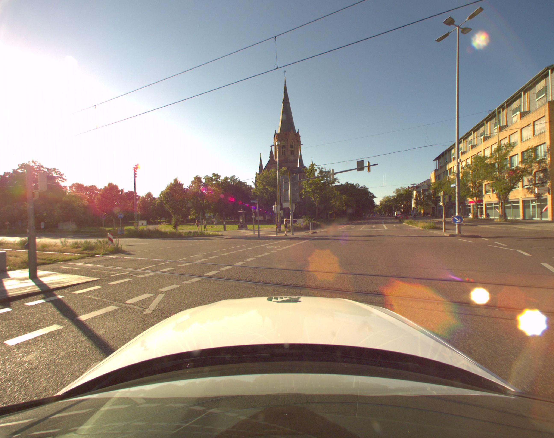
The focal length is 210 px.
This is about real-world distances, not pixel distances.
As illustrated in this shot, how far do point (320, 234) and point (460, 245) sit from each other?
1211 cm

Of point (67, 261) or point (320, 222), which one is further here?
point (320, 222)

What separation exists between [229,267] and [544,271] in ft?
28.2

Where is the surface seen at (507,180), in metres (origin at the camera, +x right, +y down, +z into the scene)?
(38.93, -6.32, 35.63)

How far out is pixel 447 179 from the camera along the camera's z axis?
169ft

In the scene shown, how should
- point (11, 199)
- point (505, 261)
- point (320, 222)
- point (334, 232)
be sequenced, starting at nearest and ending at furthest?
point (505, 261)
point (334, 232)
point (320, 222)
point (11, 199)

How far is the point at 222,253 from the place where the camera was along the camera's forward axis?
9.84m

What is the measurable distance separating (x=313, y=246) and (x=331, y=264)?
185 inches

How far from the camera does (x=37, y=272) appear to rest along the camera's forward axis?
622 cm

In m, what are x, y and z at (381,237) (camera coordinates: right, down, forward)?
(7.37, 1.42, 15.13)

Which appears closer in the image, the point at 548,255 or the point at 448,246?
the point at 548,255

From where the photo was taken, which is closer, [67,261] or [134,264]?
[134,264]

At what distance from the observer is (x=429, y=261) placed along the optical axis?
22.3ft

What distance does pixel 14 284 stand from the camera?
18.1 feet

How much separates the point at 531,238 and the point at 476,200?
34889mm

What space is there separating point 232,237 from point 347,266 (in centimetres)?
1715

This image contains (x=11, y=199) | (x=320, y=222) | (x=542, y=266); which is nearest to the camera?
(x=542, y=266)

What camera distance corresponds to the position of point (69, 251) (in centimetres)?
1213

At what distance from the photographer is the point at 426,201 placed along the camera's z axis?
75.6 meters

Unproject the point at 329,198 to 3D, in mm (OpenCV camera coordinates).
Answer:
(11547, -4504, 48986)

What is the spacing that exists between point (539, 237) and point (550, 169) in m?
25.6

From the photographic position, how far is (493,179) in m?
29.4

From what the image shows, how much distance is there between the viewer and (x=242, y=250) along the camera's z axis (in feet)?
34.8
